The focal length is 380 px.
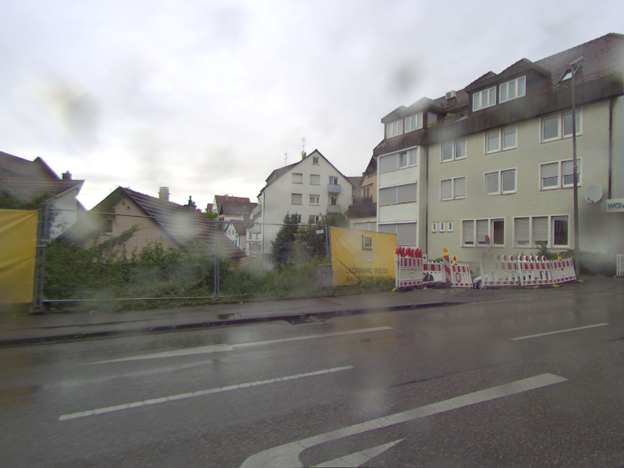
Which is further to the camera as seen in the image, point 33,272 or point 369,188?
point 369,188

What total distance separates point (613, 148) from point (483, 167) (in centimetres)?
750

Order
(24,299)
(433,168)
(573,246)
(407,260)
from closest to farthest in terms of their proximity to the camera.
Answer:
(24,299), (407,260), (573,246), (433,168)

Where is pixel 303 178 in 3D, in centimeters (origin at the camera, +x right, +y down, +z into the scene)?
(-104, -736, 5308)

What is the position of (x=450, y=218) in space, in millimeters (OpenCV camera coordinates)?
(10178, -1055, 27561)

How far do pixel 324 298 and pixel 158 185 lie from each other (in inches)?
653

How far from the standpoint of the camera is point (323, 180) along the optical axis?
5377 cm

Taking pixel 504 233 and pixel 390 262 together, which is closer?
pixel 390 262

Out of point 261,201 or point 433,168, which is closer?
point 433,168

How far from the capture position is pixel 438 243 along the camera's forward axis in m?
28.4

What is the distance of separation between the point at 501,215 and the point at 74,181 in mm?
29909

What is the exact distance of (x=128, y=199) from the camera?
16.8m

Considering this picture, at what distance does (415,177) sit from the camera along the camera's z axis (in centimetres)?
2964

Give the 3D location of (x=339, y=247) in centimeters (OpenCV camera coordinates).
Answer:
(87, 41, 1206)

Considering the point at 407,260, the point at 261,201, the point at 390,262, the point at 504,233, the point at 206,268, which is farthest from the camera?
the point at 261,201

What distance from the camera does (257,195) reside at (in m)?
64.4

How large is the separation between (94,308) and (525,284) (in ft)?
48.0

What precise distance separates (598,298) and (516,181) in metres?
8.33

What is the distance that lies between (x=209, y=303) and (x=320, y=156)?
1814 inches

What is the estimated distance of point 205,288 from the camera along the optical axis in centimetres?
1032

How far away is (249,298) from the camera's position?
9.80 m

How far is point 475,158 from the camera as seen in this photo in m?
25.8

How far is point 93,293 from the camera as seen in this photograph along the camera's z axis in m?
8.81
